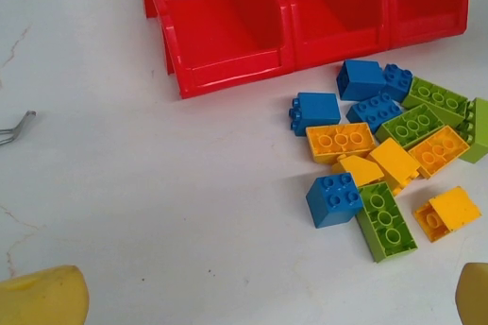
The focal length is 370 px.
Question: To push the lime-green plastic brick at column 384, row 229 off the nearer of the photo's left and right edges, which side of it do I poke, right or left?
Answer: Left.

Question: If the small blue plastic brick at column 334, row 200 tows the yellow lego at column 449, row 212 behind it, which way is the pair heading in the image, right or left?
Answer: Left.

Question: If a card slides sideways across the lens and the yellow lego at column 449, row 212 is still visible after the small blue plastic brick at column 334, row 200 is hidden, which side did the card come from, right or left?
Answer: Left.

Question: Mirror this picture across its vertical midline: is the lime-green plastic brick at column 384, row 229 now left or right of centre?
Answer: Left.

